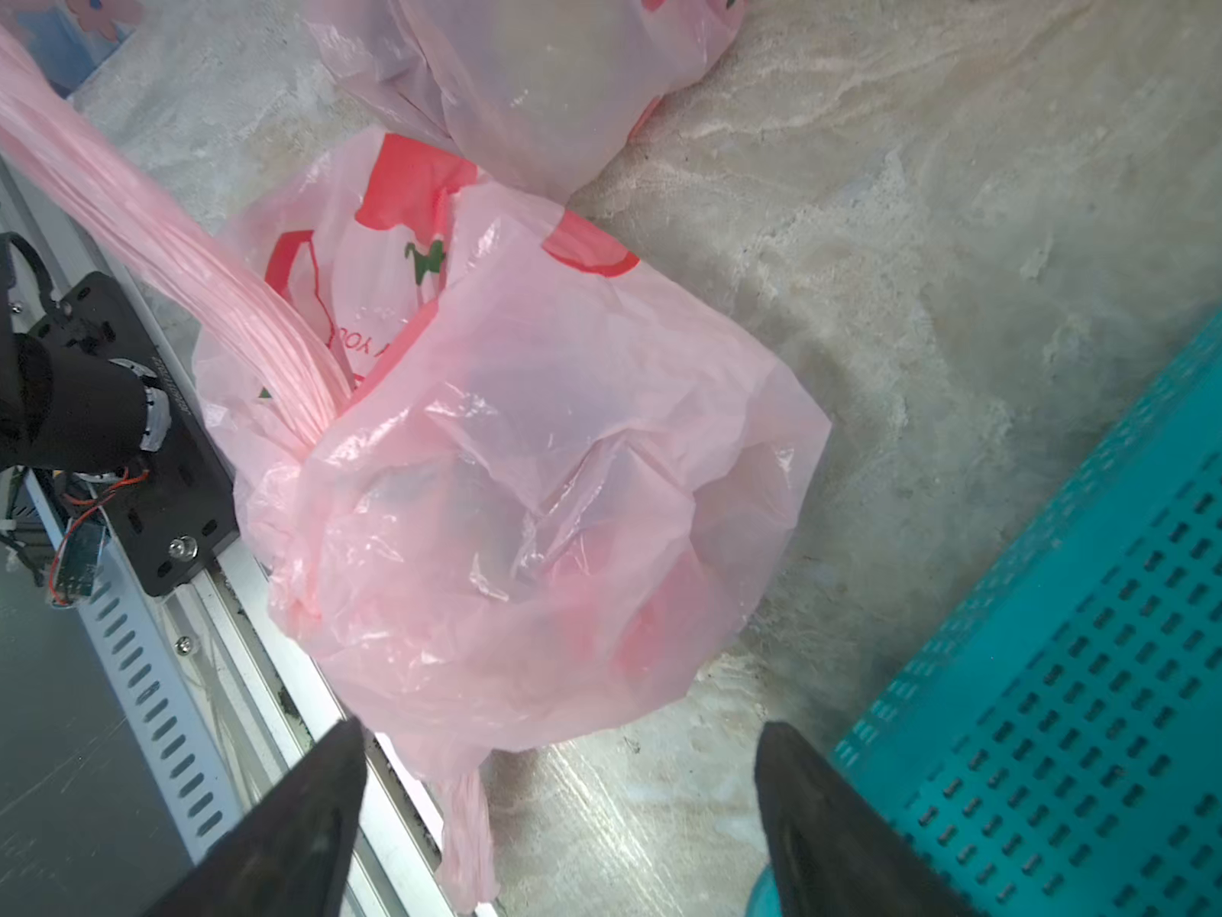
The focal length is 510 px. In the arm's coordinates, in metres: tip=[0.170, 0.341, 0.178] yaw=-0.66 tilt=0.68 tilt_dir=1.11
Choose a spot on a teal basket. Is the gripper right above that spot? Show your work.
Teal basket: pixel (1095, 753)
Where the gripper would land: (610, 687)
Gap right in the picture ≈ 0.168 m
Gap up in the picture ≈ -0.028 m
Picture right, in the arm's axes = (cos(yaw), sin(yaw)) = (cos(-0.66), sin(-0.66)) = (0.790, -0.613)
Picture up, in the arm's axes = (-sin(yaw), cos(yaw)) = (0.613, 0.790)
Move = gap right × picture right + gap up × picture up = 0.168 × (0.790, -0.613) + (-0.028) × (0.613, 0.790) = (0.116, -0.125) m
Goal = tip + move = (0.170, 0.341) + (0.116, -0.125) = (0.286, 0.216) m
Distance to move = √(0.116² + (-0.125)²) = 0.171 m
Lined up (within 0.02 m)? 0.171 ≥ 0.02, so no
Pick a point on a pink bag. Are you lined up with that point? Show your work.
Pink bag: pixel (494, 84)
Where the gripper would land: (610, 687)
Gap right in the picture ≈ -0.055 m
Gap up in the picture ≈ 0.239 m
Picture right, in the arm's axes = (cos(yaw), sin(yaw)) = (cos(-0.66), sin(-0.66)) = (0.790, -0.613)
Picture up, in the arm's axes = (-sin(yaw), cos(yaw)) = (0.613, 0.790)
Move = gap right × picture right + gap up × picture up = -0.055 × (0.790, -0.613) + 0.239 × (0.613, 0.790) = (0.103, 0.223) m
Goal = tip + move = (0.170, 0.341) + (0.103, 0.223) = (0.273, 0.564) m
Distance to move = √(0.103² + 0.223²) = 0.246 m
Lined up (within 0.02 m)? 0.246 ≥ 0.02, so no
